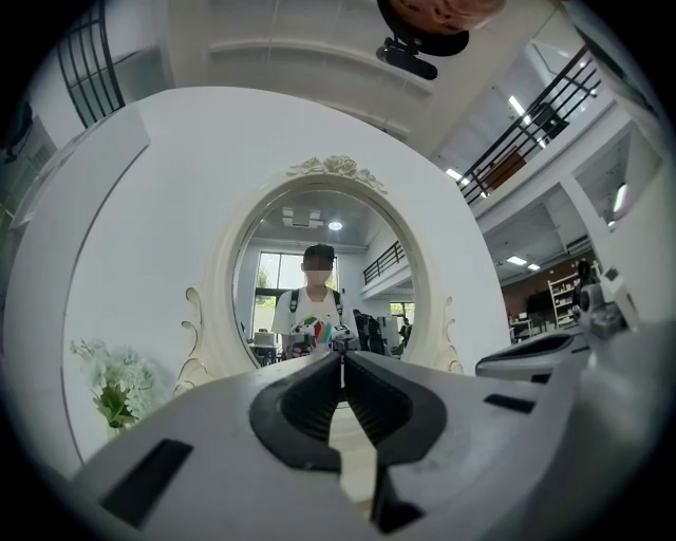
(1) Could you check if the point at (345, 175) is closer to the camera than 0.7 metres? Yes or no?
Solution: yes
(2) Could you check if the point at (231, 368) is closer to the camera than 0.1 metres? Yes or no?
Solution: no
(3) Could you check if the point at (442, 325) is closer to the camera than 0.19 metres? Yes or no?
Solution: no
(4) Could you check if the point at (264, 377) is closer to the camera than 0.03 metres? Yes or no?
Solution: no
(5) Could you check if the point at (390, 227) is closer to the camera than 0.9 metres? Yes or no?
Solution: yes
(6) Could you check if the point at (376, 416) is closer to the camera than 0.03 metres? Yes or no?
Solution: no
